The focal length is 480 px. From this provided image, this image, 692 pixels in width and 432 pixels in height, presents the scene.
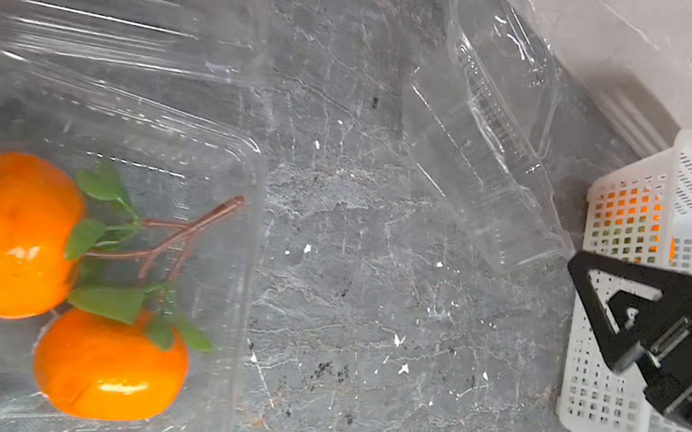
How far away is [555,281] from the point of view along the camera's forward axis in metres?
0.528

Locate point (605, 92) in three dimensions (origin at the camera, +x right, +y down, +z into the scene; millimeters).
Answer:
(320, -139, 597)

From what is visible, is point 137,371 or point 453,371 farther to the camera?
point 453,371

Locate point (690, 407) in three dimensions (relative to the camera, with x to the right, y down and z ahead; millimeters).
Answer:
(195, 102, 260)

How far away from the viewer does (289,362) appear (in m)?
0.319

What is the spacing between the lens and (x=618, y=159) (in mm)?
630

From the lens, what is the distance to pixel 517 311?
0.481 m

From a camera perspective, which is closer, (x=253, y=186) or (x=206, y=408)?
(x=206, y=408)

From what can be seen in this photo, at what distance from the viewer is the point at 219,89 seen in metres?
0.300

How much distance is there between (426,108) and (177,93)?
0.210 meters

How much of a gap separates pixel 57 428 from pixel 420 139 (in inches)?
12.33

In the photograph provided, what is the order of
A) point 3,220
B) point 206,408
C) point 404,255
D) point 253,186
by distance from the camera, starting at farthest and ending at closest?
point 404,255 > point 253,186 > point 206,408 > point 3,220

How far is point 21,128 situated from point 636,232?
538 mm

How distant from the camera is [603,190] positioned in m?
0.557

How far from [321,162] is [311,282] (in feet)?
0.262

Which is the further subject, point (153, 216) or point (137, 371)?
point (153, 216)

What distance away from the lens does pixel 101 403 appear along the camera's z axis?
198mm

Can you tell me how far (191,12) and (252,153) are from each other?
3.25 inches

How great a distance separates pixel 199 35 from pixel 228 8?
0.089 feet

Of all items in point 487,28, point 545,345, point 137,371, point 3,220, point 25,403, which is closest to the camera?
point 3,220

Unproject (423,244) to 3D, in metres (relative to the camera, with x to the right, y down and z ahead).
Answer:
(0.066, 0.024, 0.402)

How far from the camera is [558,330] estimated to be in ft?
1.739

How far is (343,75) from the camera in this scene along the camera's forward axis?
35.9 cm
